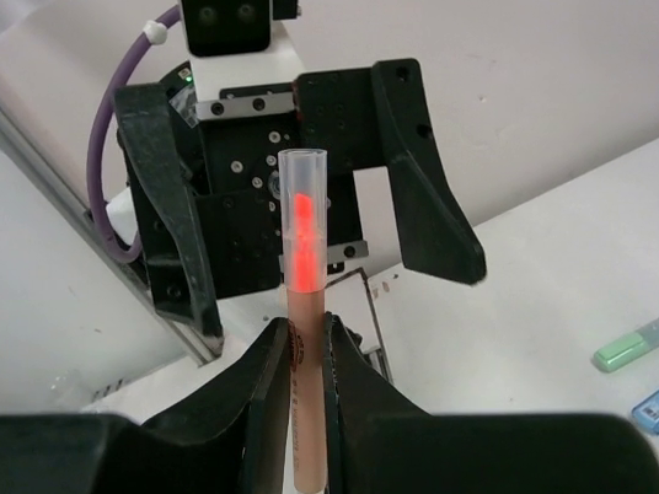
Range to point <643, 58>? 694 millimetres
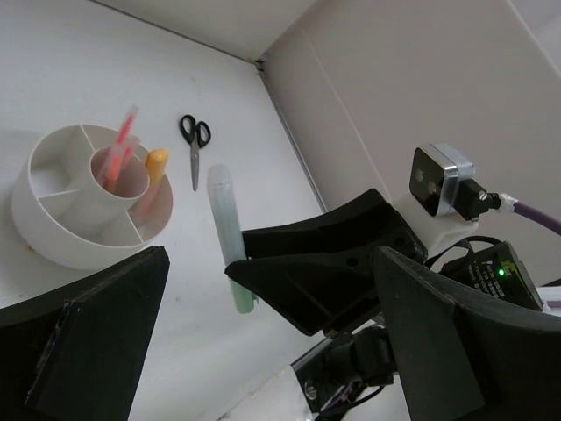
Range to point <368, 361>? 538 millimetres
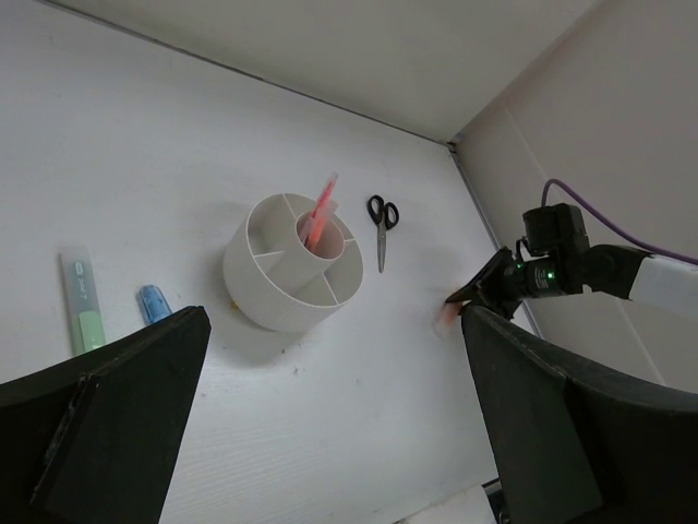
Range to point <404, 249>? 729 millimetres
